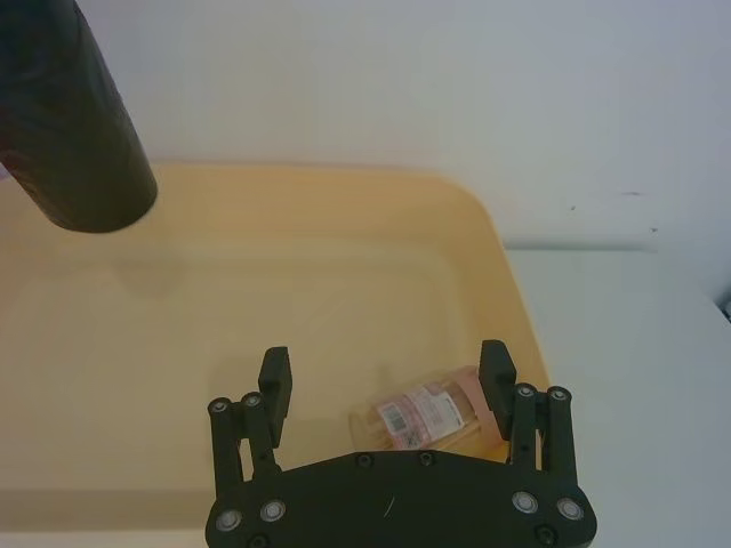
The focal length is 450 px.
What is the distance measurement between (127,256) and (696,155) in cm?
46.2

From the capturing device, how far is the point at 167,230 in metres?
0.370

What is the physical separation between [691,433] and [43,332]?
467 mm

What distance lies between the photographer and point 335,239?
0.376 meters

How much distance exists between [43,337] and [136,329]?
62mm

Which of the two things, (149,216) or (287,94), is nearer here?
(287,94)

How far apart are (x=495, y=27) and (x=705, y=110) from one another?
171 millimetres

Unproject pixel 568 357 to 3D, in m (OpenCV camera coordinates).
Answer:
(0.155, 0.065, 0.346)

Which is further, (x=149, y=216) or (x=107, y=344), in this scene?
(x=149, y=216)

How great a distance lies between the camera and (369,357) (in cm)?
32.1

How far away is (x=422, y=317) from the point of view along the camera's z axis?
34.9 cm

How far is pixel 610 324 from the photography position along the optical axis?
37.5cm

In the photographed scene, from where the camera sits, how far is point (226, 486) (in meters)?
0.119

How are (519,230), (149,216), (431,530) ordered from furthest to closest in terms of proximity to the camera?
(519,230) > (149,216) > (431,530)

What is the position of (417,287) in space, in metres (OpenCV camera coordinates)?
(0.040, 0.011, 0.367)

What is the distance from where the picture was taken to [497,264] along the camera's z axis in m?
0.318

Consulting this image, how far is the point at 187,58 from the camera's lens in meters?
0.299
